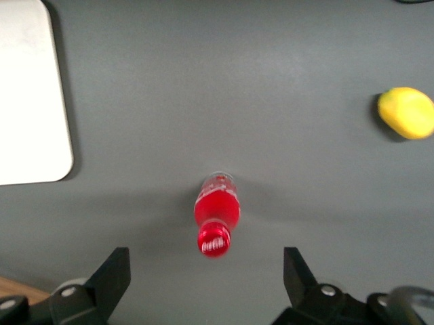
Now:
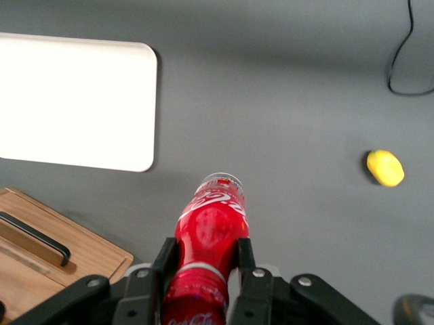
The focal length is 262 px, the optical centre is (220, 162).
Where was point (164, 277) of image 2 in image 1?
on the gripper
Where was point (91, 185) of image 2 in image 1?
out of view
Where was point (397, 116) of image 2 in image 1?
[409, 36]
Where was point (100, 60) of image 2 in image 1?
out of view
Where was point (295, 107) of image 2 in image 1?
[261, 48]
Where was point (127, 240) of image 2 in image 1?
[58, 284]
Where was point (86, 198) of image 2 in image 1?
out of view
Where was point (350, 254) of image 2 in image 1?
[381, 249]
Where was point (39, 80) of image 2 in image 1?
out of view
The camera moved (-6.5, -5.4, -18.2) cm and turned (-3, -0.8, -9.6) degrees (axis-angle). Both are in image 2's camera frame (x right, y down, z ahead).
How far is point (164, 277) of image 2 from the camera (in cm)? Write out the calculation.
Match in image 1: it moves with the camera, so can't triangulate
Depth: about 12.3 cm
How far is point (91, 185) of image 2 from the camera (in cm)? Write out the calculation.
Match in image 1: out of view, so can't triangulate
Depth: about 59.4 cm
